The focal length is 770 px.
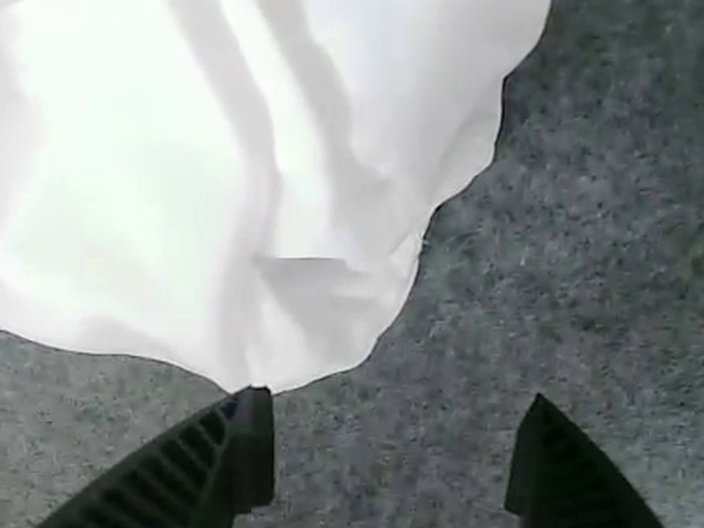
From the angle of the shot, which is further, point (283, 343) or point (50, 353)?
point (50, 353)

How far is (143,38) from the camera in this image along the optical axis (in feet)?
0.52

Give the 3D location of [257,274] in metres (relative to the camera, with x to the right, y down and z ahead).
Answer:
(-0.020, 0.002, 0.166)

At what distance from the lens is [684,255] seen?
0.18 metres

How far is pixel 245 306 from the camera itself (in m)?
0.17

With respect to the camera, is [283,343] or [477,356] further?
[477,356]

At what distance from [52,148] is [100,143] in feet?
0.04

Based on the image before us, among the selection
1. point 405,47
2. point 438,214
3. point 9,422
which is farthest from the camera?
point 9,422

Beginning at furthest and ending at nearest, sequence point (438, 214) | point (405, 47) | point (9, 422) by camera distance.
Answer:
point (9, 422) > point (438, 214) > point (405, 47)

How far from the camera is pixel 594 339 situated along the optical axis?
0.622 ft

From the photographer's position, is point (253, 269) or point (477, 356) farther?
point (477, 356)

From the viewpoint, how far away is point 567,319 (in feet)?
0.61

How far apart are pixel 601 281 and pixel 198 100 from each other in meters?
0.10

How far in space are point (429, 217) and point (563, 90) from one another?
0.04m

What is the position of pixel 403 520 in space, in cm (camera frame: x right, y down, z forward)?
(1.4, 7.1, 21.3)

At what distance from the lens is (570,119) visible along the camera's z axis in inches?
6.60

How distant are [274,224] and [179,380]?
0.187 ft

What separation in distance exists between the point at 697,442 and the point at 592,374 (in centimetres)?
3.6

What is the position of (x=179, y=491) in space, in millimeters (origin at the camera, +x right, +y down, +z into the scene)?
(-23, 31, 103)

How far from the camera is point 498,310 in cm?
18.6

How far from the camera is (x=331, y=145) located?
0.16 metres

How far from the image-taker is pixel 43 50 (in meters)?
0.16

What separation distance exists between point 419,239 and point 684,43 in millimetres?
66
